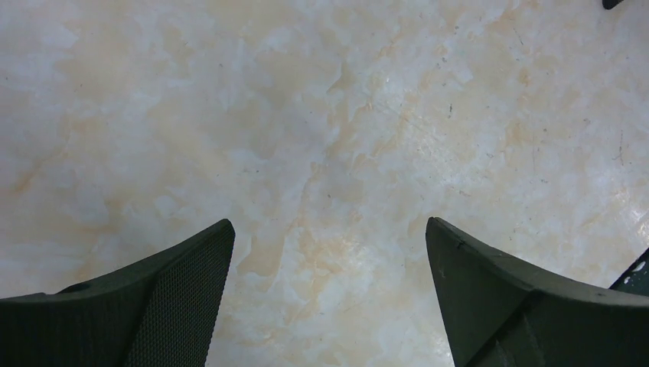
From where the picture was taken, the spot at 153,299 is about 8.1 cm away.
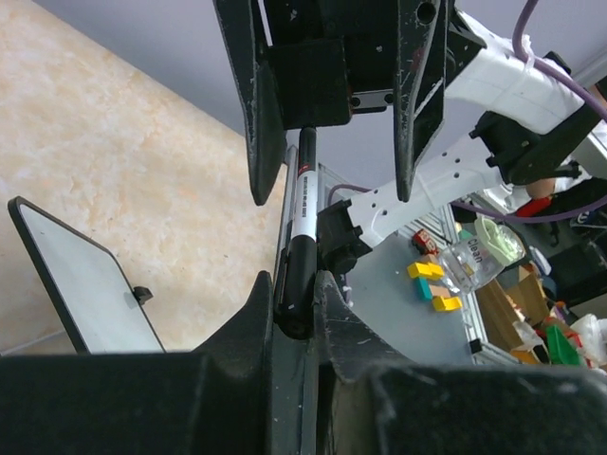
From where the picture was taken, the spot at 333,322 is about 9.2 cm away.
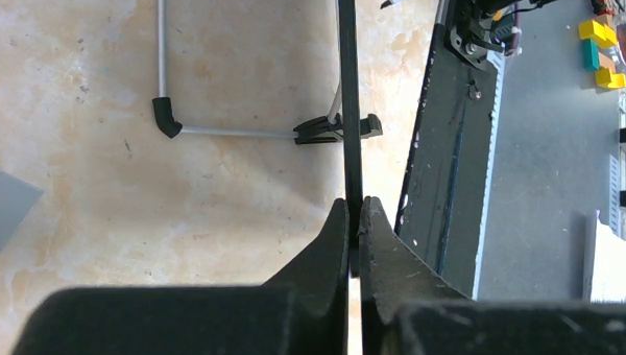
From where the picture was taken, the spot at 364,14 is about 41.3 cm away.
